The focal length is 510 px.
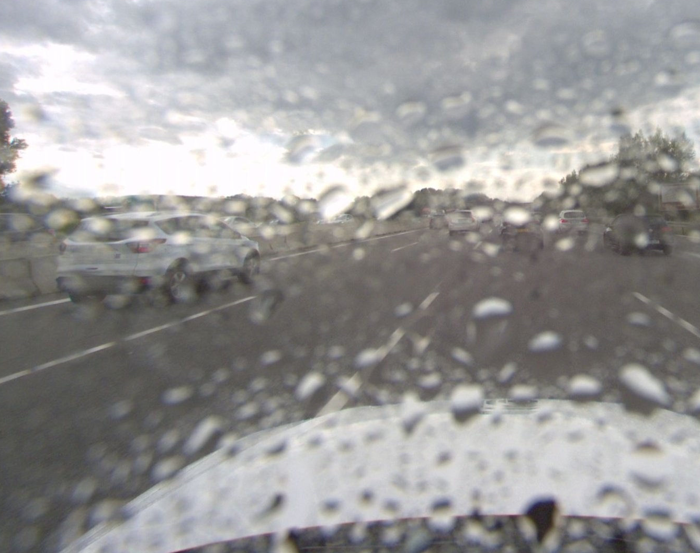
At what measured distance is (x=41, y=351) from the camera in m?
7.08

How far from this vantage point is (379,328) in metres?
6.92

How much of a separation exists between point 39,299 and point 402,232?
3441 centimetres

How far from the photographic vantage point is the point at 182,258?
10.5 meters

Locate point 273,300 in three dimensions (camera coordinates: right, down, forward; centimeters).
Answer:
(-123, 39, 996)

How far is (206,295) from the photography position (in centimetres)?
1083

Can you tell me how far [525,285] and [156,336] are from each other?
246 inches

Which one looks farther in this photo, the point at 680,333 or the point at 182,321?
the point at 182,321

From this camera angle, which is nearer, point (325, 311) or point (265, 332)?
point (265, 332)

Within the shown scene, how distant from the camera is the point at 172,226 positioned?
409 inches

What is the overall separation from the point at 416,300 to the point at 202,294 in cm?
447

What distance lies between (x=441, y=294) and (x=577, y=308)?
2695 millimetres

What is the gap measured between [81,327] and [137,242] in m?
1.63

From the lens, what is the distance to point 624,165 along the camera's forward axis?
46121 millimetres

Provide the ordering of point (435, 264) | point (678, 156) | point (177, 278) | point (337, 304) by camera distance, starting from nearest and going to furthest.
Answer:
1. point (337, 304)
2. point (177, 278)
3. point (435, 264)
4. point (678, 156)

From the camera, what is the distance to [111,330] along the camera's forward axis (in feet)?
26.6

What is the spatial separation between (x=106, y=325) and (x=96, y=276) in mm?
818

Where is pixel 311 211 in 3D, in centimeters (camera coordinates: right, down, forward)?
(-509, -981, 8115)

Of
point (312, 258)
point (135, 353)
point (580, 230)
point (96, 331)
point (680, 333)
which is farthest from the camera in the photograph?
point (580, 230)

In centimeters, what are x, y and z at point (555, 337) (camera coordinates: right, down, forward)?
(237, 73, 561)

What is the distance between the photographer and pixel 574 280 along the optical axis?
33.5ft

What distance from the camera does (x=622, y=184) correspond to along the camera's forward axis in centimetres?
4598

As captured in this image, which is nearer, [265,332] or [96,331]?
[265,332]
